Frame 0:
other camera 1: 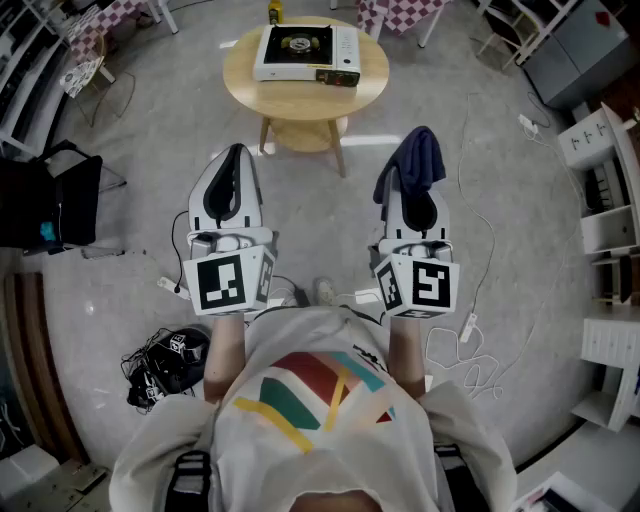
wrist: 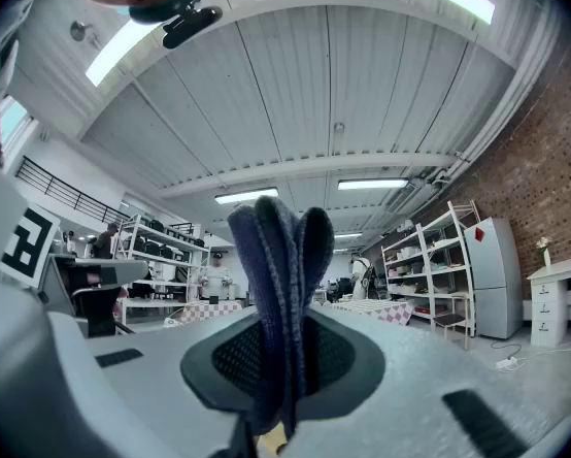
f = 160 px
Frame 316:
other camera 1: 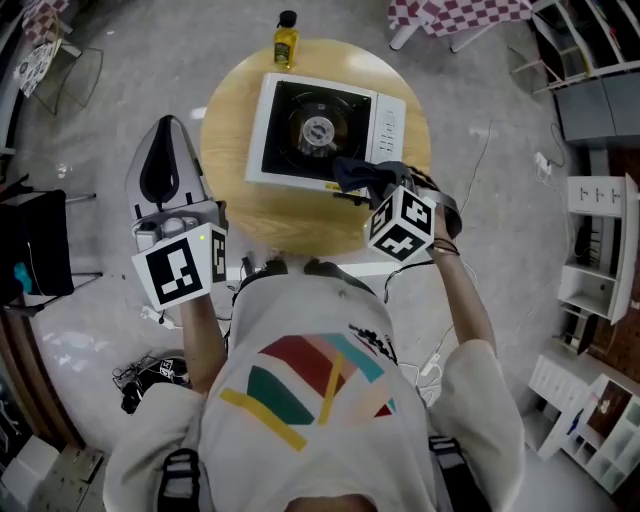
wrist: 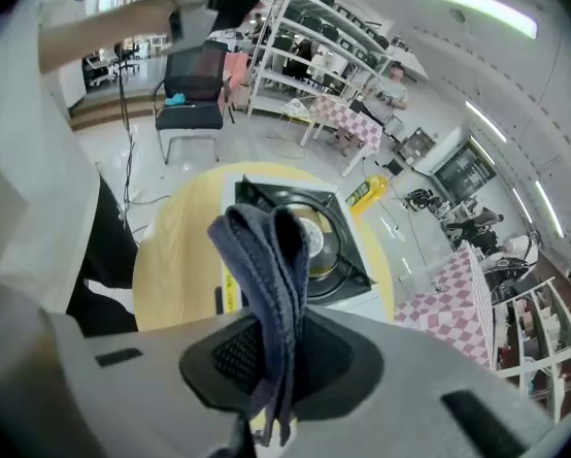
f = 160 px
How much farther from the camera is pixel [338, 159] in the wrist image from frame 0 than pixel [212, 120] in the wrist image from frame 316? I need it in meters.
1.2 m.
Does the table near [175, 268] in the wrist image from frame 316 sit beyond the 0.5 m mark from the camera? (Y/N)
N.
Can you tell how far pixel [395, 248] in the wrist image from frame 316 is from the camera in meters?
Approximately 1.7 m.
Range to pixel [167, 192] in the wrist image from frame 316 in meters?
Approximately 1.0 m.
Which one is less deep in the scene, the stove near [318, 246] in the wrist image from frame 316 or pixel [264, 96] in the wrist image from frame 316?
The stove near [318, 246] in the wrist image from frame 316.
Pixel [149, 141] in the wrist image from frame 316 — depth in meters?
Approximately 1.2 m.
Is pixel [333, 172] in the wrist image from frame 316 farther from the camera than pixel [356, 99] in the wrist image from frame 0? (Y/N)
Y.
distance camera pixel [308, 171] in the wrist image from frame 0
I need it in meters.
Approximately 2.3 m.
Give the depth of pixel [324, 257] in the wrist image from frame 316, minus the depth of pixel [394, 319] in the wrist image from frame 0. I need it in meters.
-1.0 m.
